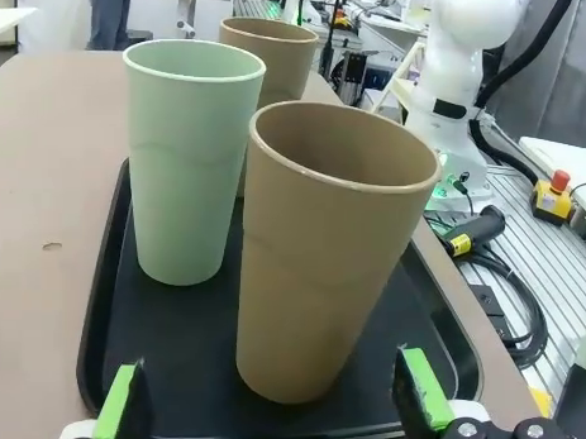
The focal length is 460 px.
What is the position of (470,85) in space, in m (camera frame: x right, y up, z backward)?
(0.301, 0.226, -0.717)

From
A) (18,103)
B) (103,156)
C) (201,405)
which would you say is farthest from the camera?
(18,103)

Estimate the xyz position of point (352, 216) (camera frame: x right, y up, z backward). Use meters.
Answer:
(0.022, 0.001, -0.168)

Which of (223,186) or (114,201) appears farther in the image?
(114,201)

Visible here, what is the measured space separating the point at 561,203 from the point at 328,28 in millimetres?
1493

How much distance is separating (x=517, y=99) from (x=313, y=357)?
3.799 meters

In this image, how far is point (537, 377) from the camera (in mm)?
498

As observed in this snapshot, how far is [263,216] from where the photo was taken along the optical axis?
0.186 meters

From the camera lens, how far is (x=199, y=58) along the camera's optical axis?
29.2cm

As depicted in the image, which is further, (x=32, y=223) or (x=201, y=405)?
(x=32, y=223)

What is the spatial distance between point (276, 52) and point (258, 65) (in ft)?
0.256

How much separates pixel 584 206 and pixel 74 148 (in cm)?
90.2

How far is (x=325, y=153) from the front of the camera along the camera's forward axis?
23.7 cm

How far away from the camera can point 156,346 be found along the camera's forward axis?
0.883 ft

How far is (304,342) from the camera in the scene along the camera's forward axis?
0.218 metres

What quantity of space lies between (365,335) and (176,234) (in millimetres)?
147

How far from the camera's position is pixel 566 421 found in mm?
424

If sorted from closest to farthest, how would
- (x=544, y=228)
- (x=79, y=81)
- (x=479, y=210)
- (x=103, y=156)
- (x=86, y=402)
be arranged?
(x=86, y=402), (x=103, y=156), (x=79, y=81), (x=479, y=210), (x=544, y=228)

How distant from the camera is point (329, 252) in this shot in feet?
0.590

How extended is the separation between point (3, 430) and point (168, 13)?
2986 millimetres

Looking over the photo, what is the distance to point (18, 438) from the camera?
0.653 ft

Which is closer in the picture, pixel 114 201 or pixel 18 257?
pixel 18 257

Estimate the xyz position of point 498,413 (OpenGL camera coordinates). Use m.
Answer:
(0.141, -0.133, -0.275)
